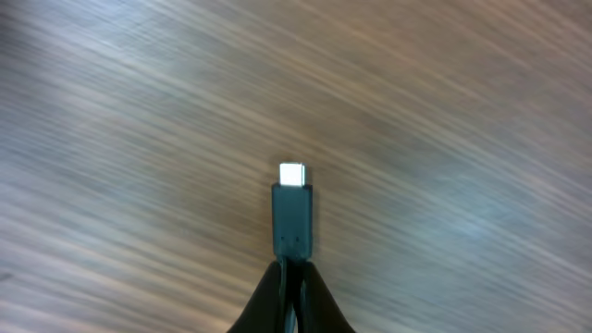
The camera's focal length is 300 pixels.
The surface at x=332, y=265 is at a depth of 0.101 meters.
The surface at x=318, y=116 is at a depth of 0.090 meters.
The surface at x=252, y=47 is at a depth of 0.085 meters.
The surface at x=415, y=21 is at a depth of 0.087 meters.
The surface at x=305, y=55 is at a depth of 0.086 meters.
